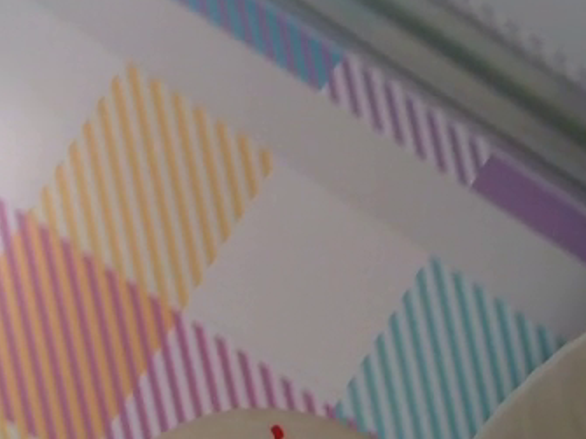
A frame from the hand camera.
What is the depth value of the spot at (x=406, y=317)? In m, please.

0.340 m

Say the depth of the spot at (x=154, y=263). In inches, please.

12.8 in

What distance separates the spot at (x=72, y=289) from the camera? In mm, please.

321 mm

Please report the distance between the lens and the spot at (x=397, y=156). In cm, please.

34.3 cm

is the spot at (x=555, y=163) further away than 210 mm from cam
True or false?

true

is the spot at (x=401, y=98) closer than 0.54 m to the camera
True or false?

true

